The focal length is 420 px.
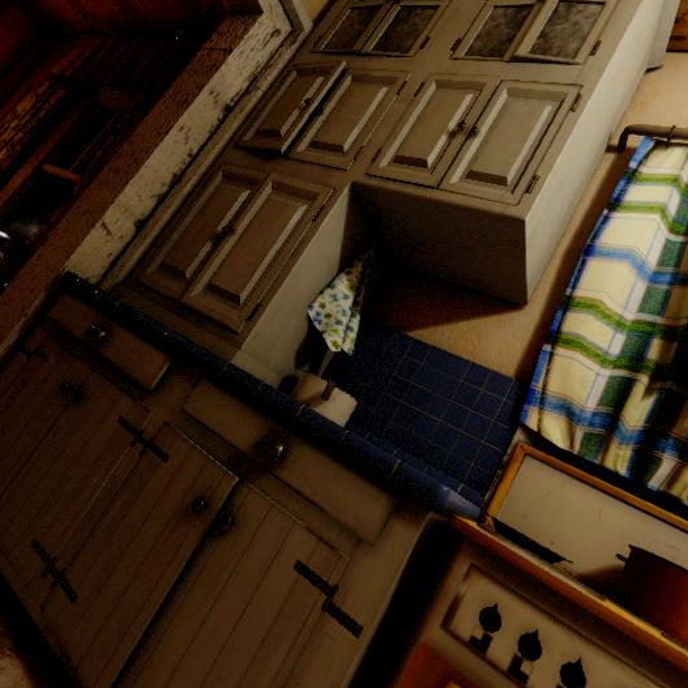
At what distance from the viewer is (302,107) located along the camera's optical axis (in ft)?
5.54

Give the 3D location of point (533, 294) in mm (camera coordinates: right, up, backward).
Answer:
(727, 189, -1553)

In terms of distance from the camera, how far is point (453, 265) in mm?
1557

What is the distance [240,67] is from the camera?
1801 mm

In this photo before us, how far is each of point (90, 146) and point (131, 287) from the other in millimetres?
2493

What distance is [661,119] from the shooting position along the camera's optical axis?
5.40 feet

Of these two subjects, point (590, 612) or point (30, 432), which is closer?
point (590, 612)

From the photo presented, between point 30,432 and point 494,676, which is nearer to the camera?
point 494,676

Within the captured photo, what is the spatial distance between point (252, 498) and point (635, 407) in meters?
1.16

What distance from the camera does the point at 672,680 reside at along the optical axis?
1.87 feet

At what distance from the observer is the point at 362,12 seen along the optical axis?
1857 mm

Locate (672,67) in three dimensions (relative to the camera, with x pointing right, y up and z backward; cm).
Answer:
(142, 119, -172)

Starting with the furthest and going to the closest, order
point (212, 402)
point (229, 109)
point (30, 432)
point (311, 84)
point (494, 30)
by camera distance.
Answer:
1. point (229, 109)
2. point (311, 84)
3. point (494, 30)
4. point (30, 432)
5. point (212, 402)

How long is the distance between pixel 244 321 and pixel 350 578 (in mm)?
837

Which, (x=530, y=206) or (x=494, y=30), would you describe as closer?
(x=530, y=206)

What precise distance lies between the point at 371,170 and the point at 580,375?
3.19 ft

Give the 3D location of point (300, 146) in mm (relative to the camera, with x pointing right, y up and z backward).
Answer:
(-158, 748, -1621)

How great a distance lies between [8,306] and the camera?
62.4 inches

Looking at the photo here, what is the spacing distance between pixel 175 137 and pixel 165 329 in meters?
0.92

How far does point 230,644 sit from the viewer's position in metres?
0.82

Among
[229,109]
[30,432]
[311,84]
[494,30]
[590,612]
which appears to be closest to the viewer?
[590,612]

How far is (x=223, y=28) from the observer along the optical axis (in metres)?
1.87

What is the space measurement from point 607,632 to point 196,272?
1.49 m
